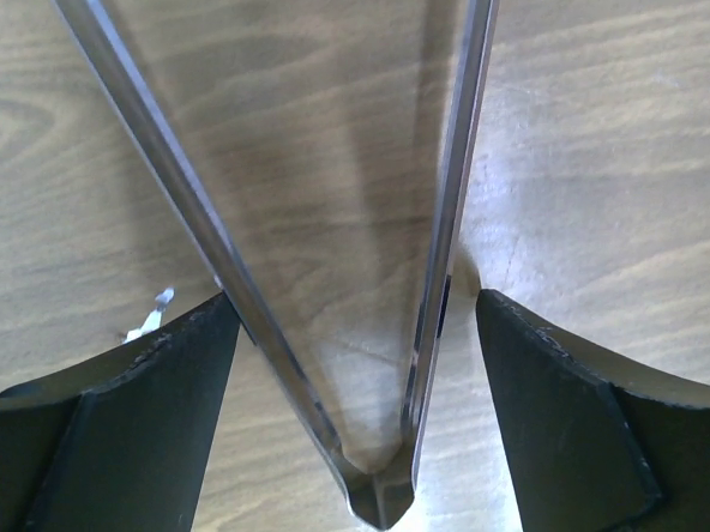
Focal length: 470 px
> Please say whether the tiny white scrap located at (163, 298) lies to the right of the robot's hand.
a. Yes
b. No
b
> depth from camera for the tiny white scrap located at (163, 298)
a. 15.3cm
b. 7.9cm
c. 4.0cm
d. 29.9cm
a
